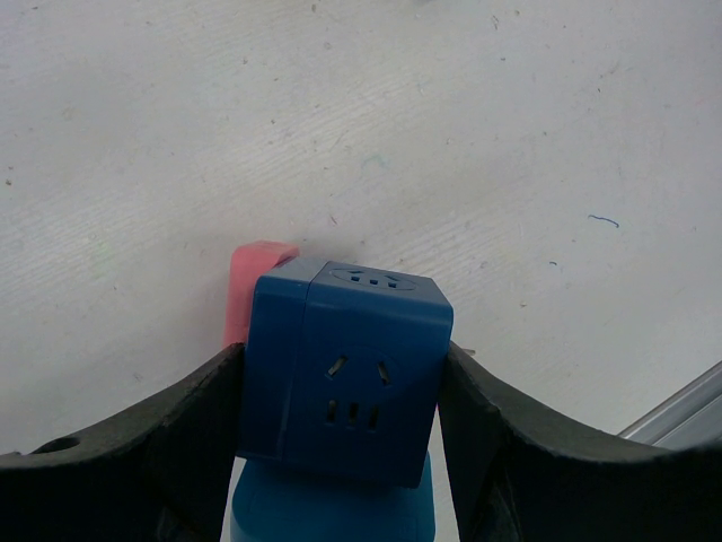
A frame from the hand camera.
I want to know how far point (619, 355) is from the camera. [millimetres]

About 284 millimetres

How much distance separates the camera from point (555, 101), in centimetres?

About 25.7 centimetres

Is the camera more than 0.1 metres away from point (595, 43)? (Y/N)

Y

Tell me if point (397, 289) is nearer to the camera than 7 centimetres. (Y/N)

N

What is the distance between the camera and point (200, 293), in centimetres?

About 21.5 centimetres

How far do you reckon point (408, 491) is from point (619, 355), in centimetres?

About 21.0 centimetres

